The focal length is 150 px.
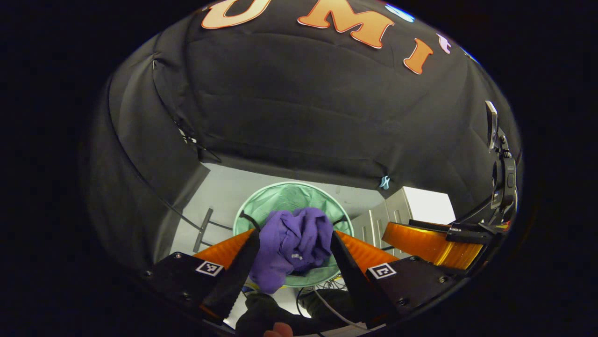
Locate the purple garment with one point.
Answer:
[293,244]

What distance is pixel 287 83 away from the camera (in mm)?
510

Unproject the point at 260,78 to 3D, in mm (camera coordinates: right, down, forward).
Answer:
(-156, -423, 486)

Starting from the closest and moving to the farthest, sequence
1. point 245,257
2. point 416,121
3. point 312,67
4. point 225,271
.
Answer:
point 225,271 < point 245,257 < point 312,67 < point 416,121

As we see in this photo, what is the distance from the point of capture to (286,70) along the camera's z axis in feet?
1.498

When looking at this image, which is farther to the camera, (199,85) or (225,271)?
(199,85)

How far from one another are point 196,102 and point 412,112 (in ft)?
3.617

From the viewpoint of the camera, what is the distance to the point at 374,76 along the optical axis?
444 millimetres

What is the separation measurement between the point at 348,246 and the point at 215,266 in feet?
0.366

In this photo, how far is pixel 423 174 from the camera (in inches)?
30.73

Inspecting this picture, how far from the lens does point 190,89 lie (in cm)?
48.1

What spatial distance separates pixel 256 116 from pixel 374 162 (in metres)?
0.761

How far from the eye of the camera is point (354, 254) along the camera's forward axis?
0.099m

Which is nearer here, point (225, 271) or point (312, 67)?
point (225, 271)

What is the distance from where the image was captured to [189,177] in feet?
2.445

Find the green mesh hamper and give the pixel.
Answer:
[261,201]

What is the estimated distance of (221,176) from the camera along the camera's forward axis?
84.9 centimetres

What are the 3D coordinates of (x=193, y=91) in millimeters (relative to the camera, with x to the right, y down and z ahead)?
(-515, -442, 492)

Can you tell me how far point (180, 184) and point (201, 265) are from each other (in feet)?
2.842
